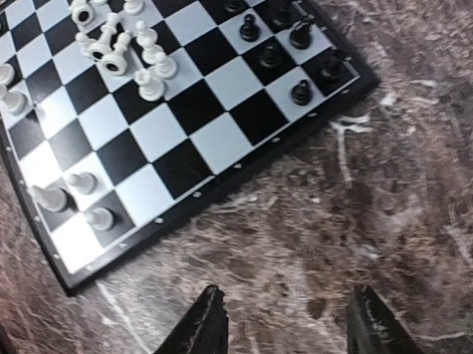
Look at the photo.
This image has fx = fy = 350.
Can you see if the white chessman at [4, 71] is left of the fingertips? yes
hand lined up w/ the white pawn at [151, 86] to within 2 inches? no
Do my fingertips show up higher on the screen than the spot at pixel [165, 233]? no
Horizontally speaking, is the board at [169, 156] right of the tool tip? no
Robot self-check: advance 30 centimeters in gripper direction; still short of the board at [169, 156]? no
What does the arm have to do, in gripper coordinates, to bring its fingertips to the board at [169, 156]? 3.2 inches to the left / 1.1 inches down / 5.2 inches forward
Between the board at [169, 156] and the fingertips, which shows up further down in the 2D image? the fingertips
